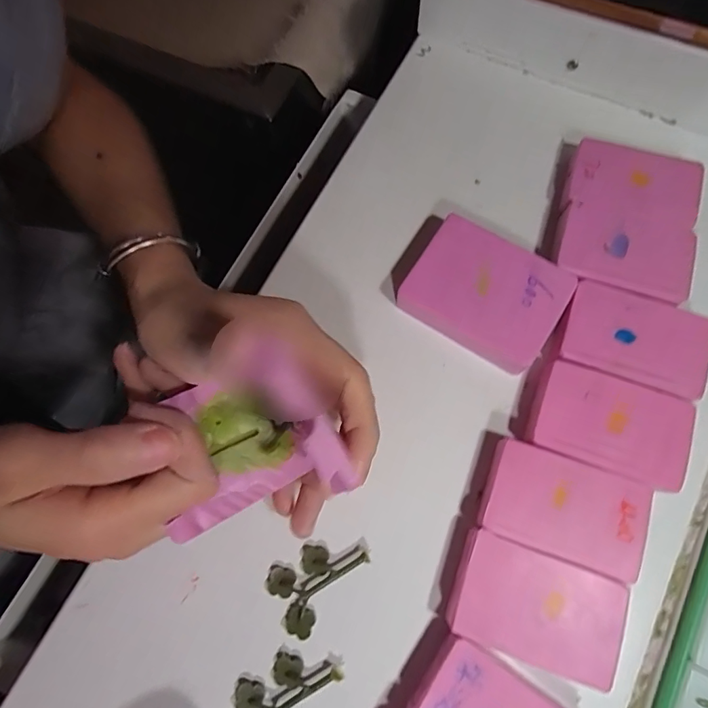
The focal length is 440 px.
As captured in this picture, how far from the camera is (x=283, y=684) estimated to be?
20.5 centimetres

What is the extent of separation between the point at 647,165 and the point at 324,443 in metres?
0.25

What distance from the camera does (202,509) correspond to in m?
0.17

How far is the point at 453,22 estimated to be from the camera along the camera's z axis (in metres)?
0.28

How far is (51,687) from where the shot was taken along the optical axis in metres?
0.21

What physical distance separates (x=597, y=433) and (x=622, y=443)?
0.01 m

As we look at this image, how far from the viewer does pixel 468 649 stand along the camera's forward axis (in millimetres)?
193

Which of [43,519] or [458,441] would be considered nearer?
[43,519]

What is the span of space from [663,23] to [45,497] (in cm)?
35.4

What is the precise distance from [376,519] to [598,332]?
5.81 inches

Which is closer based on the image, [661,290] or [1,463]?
[1,463]

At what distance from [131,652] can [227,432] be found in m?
0.13

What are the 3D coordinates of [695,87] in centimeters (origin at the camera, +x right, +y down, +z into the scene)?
(19.4, -15.1, 25.2)

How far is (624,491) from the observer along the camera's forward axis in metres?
0.20

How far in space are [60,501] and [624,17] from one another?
345 millimetres

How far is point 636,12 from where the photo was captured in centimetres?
23.2

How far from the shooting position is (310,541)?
222mm

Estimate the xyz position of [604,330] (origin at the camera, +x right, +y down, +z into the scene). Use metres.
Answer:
(0.127, -0.012, 0.226)

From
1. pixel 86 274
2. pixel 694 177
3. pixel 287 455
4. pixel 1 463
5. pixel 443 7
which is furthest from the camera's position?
pixel 86 274

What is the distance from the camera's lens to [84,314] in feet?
1.14

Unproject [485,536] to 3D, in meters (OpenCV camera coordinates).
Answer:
(0.060, 0.084, 0.204)

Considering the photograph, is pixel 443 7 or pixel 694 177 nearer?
pixel 694 177

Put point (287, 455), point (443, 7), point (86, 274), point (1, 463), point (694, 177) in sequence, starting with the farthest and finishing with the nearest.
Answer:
point (86, 274)
point (443, 7)
point (694, 177)
point (287, 455)
point (1, 463)
